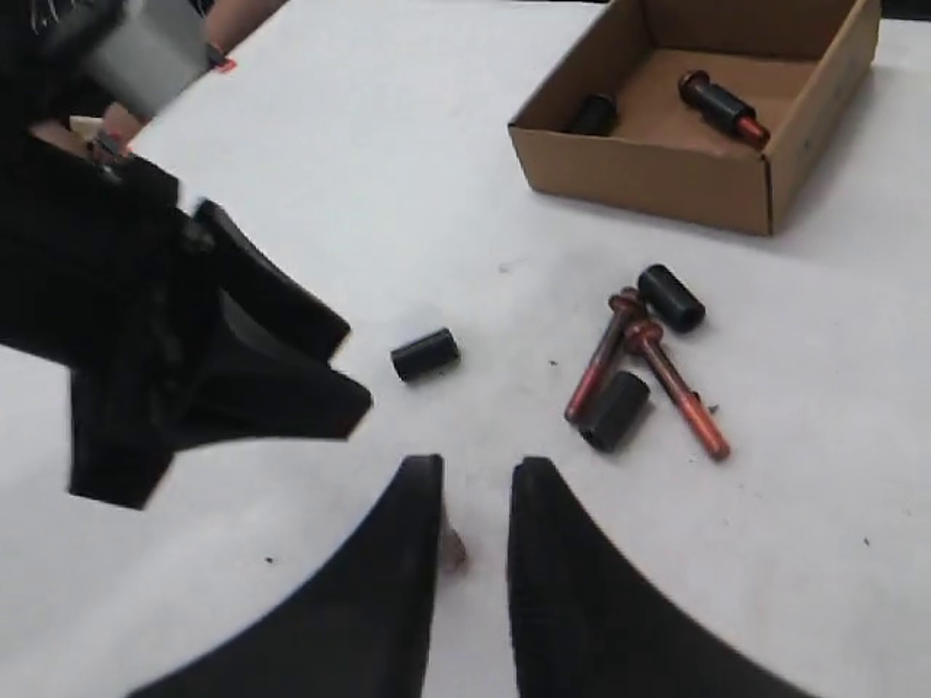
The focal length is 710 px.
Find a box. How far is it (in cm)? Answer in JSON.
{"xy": [684, 162], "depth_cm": 36.1}
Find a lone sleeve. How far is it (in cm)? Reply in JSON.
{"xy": [591, 112], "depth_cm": 45.1}
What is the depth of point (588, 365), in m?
0.35
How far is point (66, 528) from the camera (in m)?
0.42
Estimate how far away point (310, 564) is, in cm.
34.6
